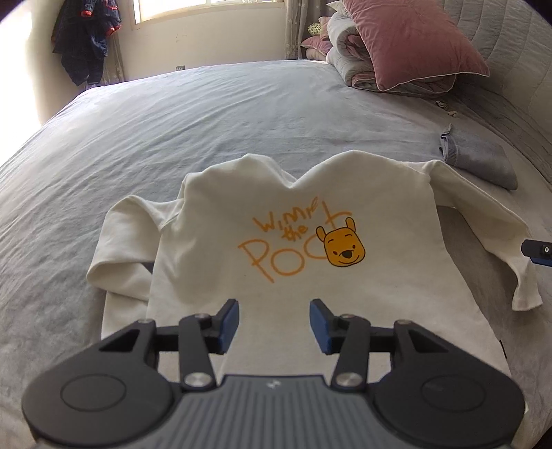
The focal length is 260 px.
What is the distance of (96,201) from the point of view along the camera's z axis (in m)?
0.362

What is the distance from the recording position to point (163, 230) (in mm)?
264

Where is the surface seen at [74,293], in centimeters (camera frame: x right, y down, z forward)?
(-24.3, 6.1, 24.1)

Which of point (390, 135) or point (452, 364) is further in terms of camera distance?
point (390, 135)

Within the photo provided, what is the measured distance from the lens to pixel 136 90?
922 millimetres

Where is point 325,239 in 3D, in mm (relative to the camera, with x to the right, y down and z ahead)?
(59, -4, 289)

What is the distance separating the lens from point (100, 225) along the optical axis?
32.3 cm

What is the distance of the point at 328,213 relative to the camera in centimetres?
29.3

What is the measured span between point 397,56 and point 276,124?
1.602ft

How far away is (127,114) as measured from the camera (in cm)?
66.9

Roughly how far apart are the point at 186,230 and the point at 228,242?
0.047m

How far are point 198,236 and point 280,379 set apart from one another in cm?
22.3

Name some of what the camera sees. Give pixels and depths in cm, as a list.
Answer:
- cream sweatshirt (310, 276): 26.2 cm

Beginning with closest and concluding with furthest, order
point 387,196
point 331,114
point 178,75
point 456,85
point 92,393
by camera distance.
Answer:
point 92,393, point 387,196, point 331,114, point 456,85, point 178,75

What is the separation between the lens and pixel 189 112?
613 millimetres

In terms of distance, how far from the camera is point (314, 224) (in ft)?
0.960

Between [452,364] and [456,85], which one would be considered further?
[456,85]

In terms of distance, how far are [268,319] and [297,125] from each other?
446 millimetres
